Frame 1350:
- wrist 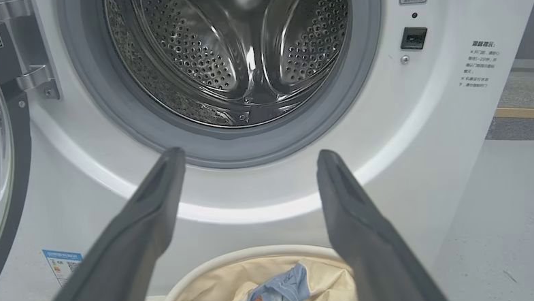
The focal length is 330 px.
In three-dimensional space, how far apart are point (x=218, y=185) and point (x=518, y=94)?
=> Straight line: 1186 mm.
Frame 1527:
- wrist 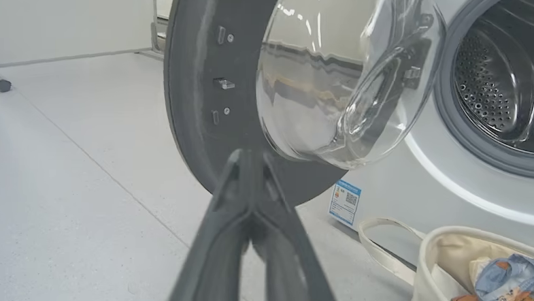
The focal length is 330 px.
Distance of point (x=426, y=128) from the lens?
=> I'd estimate 667 mm.
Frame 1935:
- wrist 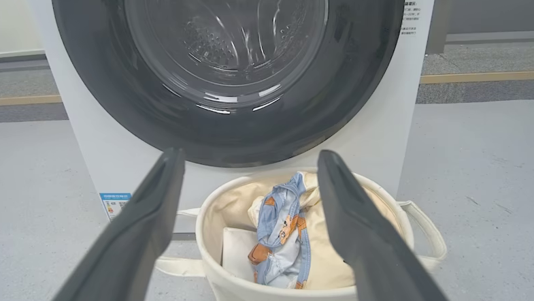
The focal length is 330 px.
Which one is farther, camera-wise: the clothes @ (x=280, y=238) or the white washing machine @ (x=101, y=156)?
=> Probably the white washing machine.
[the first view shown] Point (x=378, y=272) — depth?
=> Somewhere near 71 mm.
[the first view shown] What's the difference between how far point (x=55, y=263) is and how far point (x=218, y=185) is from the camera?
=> Just about 94 mm.
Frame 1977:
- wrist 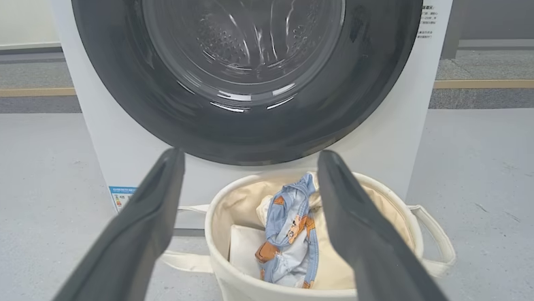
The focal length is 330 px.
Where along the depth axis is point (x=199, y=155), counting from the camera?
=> Its depth is about 590 mm.
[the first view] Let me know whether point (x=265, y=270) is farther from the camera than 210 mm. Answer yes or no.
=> yes
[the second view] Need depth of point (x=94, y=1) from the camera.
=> 1822 mm or so.
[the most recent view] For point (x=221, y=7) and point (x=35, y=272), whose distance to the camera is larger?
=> Point (x=35, y=272), I'd say.
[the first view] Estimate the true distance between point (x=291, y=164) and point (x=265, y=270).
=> They're about 154 mm apart.
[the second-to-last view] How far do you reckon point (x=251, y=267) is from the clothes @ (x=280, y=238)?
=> Approximately 86 mm.
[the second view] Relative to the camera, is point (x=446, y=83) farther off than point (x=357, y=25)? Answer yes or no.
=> yes
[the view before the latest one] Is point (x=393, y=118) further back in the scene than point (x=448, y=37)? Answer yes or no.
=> no
